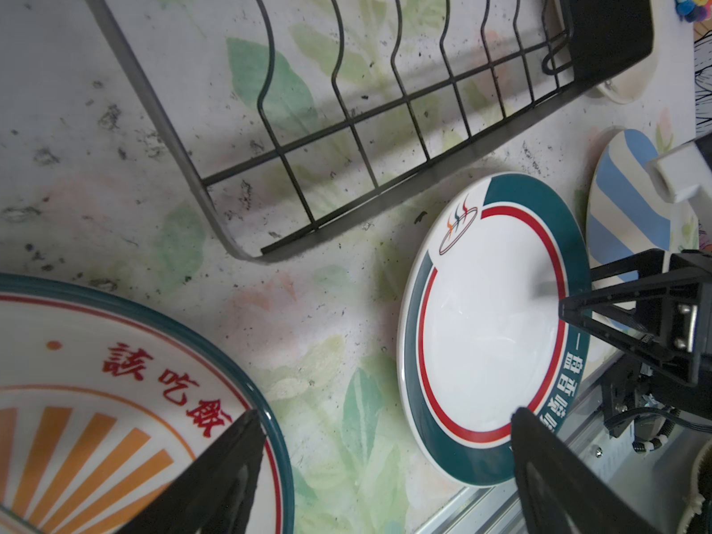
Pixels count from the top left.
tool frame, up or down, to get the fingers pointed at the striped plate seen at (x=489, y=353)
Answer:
Down.
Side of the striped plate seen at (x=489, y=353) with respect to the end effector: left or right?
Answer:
Right.
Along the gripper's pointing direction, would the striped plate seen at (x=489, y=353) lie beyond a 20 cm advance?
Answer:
Nope.
